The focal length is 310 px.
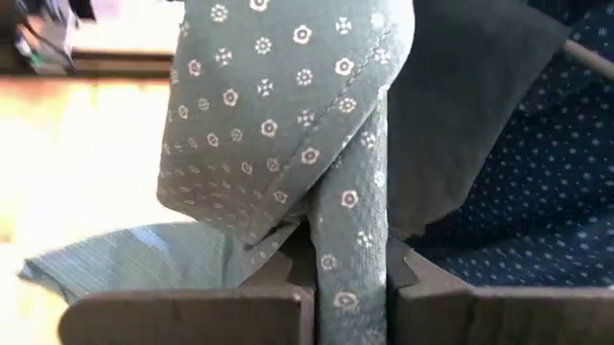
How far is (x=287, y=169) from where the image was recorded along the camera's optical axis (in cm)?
7.7

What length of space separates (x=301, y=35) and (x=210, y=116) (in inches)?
1.24

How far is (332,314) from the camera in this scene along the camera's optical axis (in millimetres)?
67

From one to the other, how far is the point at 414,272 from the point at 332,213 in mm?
21

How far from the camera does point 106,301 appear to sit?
0.112 ft

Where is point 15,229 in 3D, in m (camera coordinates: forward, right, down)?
(0.442, -0.419, 0.082)

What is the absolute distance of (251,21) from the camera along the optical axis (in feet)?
0.245

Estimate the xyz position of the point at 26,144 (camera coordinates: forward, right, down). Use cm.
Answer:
(51.6, -47.2, -4.7)

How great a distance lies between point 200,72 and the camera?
0.079 metres

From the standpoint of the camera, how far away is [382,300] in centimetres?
6.9

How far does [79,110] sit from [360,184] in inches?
27.04

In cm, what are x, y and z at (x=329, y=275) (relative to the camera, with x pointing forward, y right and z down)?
(6.8, 0.5, 2.2)

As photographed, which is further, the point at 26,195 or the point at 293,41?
the point at 26,195

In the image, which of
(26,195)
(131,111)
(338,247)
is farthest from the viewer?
(131,111)

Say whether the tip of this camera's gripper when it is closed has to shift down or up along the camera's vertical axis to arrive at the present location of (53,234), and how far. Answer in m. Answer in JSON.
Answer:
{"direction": "down", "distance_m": 0.073}

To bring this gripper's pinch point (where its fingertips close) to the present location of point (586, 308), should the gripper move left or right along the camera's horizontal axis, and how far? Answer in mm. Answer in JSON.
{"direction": "right", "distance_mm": 21}

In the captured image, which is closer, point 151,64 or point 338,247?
point 338,247

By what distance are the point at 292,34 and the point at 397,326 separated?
0.224ft

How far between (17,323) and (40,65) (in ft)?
1.571

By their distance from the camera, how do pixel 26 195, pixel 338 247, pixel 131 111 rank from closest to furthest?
pixel 338 247
pixel 26 195
pixel 131 111

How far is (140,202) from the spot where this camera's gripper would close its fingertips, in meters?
0.496

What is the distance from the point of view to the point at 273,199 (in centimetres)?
8.6

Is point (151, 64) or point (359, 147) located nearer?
point (359, 147)

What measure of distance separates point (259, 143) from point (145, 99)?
660mm

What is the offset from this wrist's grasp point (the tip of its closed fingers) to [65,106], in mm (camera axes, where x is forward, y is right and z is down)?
(469, -465, -142)

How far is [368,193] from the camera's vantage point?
0.070 metres

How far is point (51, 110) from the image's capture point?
22.23 inches
